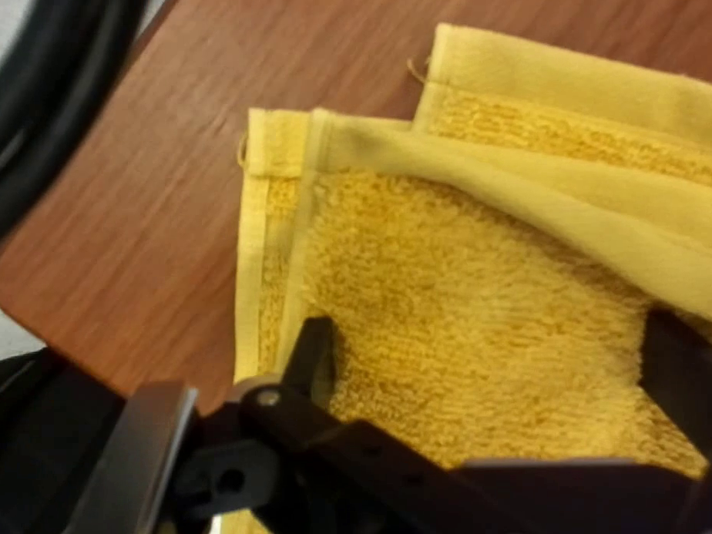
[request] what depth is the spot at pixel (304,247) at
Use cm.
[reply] 15.6cm.
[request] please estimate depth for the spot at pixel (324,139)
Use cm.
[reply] 15.0cm.
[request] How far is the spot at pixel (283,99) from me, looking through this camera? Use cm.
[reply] 15.4cm.
